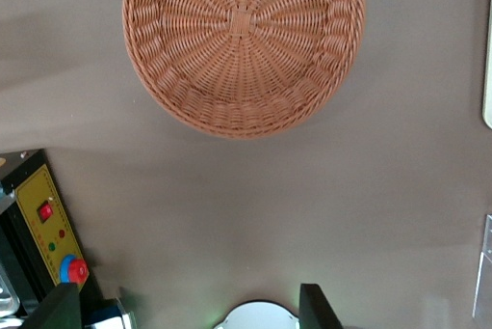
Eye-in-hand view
Compute the lateral displacement of the round reddish-brown basket at 244,23 from the center of the fingertips. Answer in centimeters. No need to be exact.
It comes to 5 centimetres to the right.
To point my fingers straight at the round reddish-brown basket at 244,23, up or down in my image?
Shift up.
How far away along the pointing direction is the round reddish-brown basket at 244,23 from the gripper fingertips in centimeters? No need to be exact.
36 centimetres ahead.
